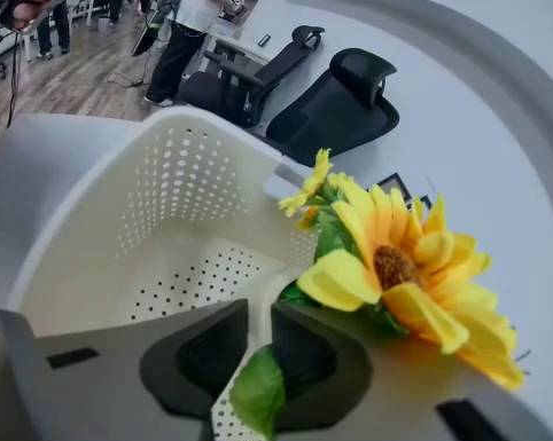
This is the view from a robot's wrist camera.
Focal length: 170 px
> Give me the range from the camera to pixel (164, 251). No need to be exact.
17 centimeters
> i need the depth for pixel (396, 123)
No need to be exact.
43 centimeters
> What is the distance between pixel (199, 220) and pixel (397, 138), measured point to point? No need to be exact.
72 centimeters
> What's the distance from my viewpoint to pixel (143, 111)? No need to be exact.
106 centimeters
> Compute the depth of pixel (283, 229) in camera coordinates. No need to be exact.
19 centimeters
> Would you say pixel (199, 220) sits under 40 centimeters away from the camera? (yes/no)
yes
